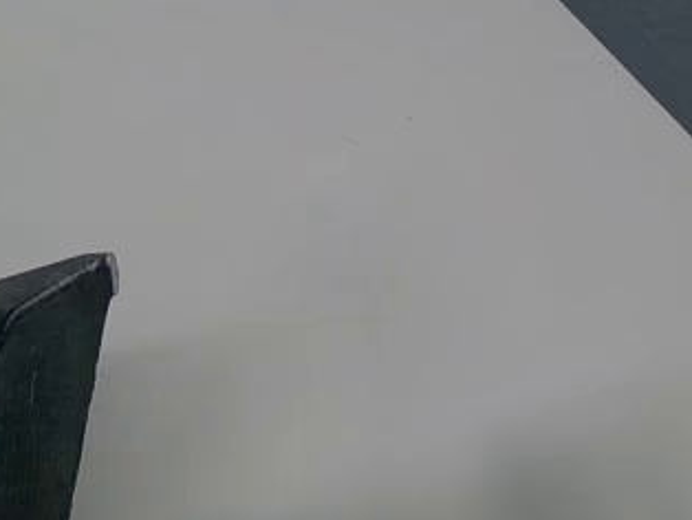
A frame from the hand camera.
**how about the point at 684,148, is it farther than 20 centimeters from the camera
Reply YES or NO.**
YES

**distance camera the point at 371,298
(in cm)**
around 16.7 centimeters

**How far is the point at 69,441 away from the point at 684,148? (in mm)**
around 231 millimeters

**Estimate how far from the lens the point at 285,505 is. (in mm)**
around 128 millimeters

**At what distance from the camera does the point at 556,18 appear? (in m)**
around 0.309 meters

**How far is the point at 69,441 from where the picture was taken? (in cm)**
around 8.7 centimeters

